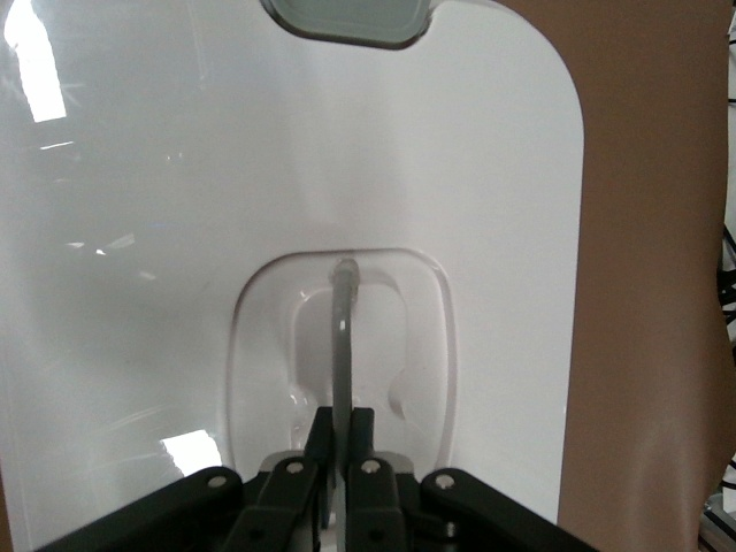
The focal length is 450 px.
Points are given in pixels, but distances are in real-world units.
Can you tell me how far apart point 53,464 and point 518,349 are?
0.193 meters

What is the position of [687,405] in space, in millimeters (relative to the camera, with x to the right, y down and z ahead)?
(341, 135, 477)

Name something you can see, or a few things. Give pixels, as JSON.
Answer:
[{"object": "clear handle", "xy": [342, 334]}]

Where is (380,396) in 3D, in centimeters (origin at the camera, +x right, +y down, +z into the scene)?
(0.4, 4.9, 19.0)

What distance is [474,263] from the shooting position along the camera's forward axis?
0.199 meters

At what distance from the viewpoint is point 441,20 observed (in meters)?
0.167

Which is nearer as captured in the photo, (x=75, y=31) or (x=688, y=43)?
(x=75, y=31)

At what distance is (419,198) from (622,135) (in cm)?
31.9

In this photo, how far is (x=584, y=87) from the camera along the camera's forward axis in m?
0.393

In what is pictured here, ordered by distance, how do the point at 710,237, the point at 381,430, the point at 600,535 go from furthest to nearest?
the point at 600,535 → the point at 710,237 → the point at 381,430

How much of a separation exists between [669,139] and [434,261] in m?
0.353

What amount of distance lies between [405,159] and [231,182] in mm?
68

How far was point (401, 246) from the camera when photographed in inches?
7.45

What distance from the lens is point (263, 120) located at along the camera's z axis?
0.162 meters

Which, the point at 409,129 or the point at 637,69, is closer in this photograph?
the point at 409,129

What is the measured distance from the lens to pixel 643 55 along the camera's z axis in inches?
15.42

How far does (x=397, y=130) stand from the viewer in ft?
0.576

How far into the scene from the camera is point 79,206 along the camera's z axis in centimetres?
15.1
